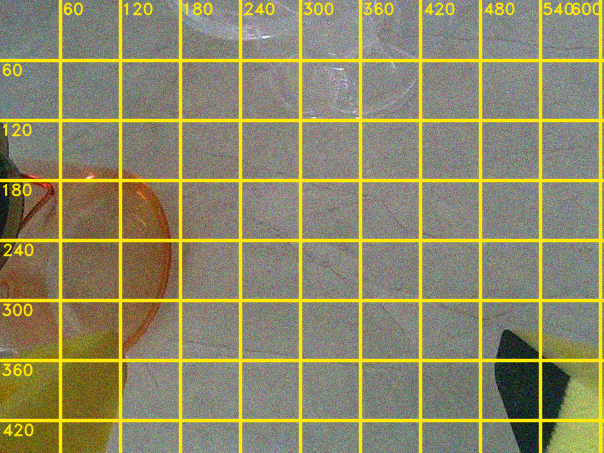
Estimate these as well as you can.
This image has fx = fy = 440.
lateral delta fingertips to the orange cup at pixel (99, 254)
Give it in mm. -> 117 mm left
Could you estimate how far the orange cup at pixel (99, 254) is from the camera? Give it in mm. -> 242 mm
